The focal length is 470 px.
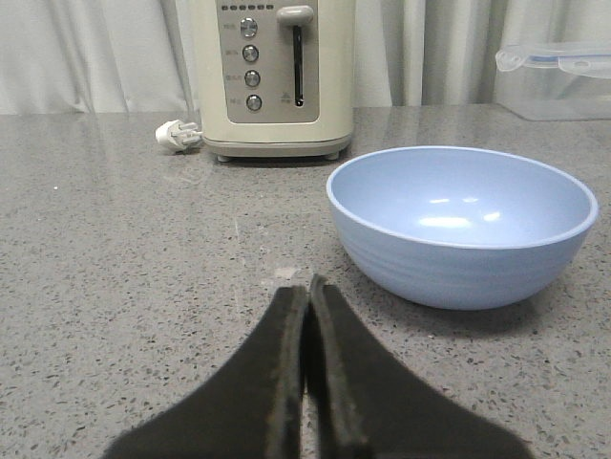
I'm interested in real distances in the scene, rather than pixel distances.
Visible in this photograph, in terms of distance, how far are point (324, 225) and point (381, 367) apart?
258 millimetres

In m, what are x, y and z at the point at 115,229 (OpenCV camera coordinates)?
(-0.136, 0.016, 0.337)

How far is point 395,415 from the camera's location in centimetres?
6.4

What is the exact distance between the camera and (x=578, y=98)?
551 millimetres

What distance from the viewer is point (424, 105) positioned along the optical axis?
2.292 ft

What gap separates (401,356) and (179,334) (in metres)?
0.11

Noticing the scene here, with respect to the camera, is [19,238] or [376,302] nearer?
[376,302]

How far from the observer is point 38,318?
246mm

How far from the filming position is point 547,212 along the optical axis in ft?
0.87

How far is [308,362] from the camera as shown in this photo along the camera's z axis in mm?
106

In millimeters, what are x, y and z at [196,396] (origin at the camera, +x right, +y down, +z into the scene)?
(-16, 28, 70)

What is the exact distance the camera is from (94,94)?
667 mm

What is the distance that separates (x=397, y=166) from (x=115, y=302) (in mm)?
188

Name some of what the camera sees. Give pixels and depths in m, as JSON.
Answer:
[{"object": "blue bowl", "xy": [463, 223], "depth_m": 0.301}, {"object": "cream toaster", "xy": [275, 77], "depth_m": 0.403}]

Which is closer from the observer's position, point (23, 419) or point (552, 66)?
point (23, 419)

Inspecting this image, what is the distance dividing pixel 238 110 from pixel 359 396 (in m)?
0.37

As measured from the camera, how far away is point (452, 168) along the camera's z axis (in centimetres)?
30.6

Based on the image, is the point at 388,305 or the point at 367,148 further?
the point at 367,148
